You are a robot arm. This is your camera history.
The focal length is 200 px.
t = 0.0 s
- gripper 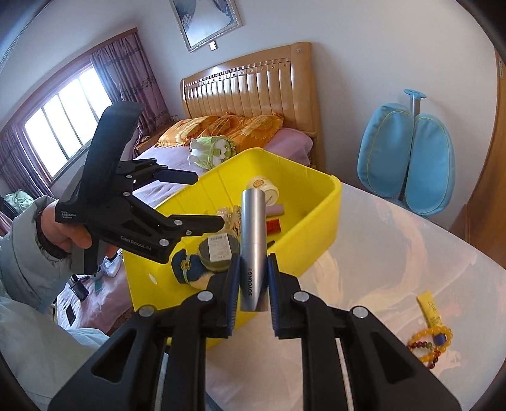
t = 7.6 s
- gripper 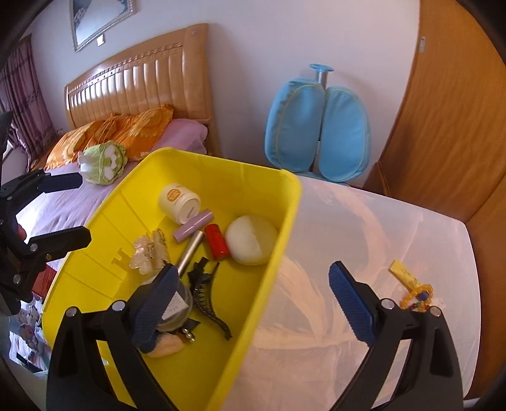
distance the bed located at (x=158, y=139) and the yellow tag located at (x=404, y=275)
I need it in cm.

111.6 cm

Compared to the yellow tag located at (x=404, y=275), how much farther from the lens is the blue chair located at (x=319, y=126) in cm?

43.4 cm

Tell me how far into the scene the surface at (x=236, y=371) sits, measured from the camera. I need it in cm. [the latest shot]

10.3 cm

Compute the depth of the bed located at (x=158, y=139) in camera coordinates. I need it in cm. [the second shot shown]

89.2 cm

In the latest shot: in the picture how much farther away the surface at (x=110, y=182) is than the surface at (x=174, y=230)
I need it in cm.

41.1 cm

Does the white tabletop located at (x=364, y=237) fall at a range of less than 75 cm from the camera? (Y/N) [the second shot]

Y

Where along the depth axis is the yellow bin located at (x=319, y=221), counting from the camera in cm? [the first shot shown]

24.5 cm

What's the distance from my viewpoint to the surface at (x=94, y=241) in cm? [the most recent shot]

19.0 cm

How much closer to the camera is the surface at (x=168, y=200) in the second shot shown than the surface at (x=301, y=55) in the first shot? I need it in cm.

53.2 cm

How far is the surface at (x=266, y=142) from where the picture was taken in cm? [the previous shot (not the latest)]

112.1 cm

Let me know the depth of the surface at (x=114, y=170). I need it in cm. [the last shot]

72.0 cm

